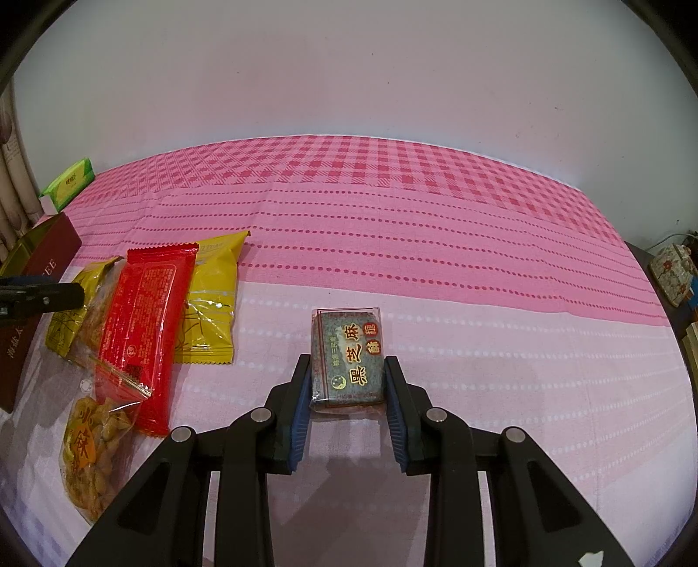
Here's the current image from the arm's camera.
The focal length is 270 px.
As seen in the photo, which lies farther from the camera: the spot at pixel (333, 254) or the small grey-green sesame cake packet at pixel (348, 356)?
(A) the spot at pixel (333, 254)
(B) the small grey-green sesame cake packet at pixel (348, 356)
A
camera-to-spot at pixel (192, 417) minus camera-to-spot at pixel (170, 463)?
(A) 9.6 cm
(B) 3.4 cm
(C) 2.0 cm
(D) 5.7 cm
D
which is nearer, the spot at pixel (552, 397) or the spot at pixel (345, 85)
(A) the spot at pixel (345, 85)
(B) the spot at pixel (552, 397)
B
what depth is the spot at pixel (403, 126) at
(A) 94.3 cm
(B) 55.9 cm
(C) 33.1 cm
C
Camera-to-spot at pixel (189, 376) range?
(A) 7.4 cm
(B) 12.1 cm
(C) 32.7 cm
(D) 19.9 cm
B
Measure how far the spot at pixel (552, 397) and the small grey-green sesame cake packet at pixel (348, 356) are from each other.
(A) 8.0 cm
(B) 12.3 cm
B
